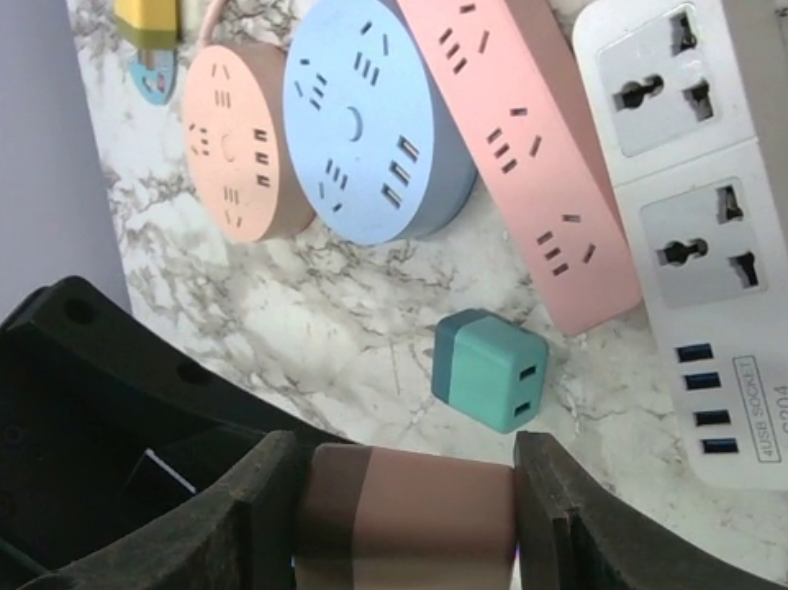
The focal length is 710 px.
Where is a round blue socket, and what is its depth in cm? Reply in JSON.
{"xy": [379, 154], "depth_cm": 30.6}
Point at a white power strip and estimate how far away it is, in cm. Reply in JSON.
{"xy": [677, 40], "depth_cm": 20.0}
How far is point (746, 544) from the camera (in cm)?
26.3
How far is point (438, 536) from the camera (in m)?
0.137
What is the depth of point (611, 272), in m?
0.239
